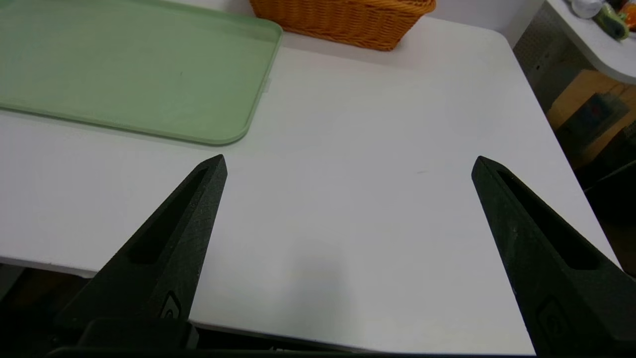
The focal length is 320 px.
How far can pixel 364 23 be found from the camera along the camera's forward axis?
462 mm

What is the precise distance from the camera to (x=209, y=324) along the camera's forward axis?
237 millimetres

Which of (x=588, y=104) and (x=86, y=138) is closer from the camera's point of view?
(x=86, y=138)

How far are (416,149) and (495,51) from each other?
13.00 inches

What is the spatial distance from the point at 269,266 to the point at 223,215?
0.212 ft

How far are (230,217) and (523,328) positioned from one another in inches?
10.62

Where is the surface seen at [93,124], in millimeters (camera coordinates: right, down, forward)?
(-236, -59, 332)

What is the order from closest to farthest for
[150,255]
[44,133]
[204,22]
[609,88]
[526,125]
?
[150,255] → [44,133] → [526,125] → [204,22] → [609,88]

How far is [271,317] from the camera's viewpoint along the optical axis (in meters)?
0.246

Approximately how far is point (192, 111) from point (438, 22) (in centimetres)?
48.8

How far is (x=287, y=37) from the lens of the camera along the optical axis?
0.489 metres

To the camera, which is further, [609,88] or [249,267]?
[609,88]

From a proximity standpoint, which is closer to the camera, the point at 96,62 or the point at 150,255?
the point at 150,255

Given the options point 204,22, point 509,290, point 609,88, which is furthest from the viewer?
point 609,88

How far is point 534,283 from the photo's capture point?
0.266 ft

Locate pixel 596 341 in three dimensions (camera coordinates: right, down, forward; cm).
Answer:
(5.3, 3.1, 6.2)

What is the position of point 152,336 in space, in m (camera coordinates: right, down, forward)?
(-0.029, 0.026, 0.054)

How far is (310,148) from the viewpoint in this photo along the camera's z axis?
0.356m

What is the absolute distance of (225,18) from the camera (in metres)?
0.488

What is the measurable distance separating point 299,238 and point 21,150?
275 mm

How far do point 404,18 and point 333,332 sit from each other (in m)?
0.407

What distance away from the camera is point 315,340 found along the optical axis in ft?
0.790

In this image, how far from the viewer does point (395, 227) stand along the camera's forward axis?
0.311 metres
